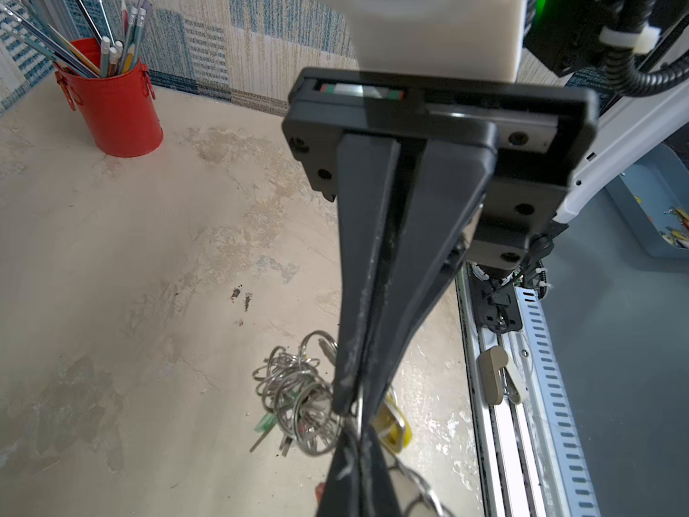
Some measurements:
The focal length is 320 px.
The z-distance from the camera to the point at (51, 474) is 29.4cm.
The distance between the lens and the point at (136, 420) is 32.5cm.
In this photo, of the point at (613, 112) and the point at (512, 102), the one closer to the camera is the point at (512, 102).
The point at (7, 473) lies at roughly 29.0cm from the camera.
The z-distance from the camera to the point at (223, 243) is 44.8cm.
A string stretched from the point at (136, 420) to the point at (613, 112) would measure 56.1cm.
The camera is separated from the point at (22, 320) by 35.4cm.
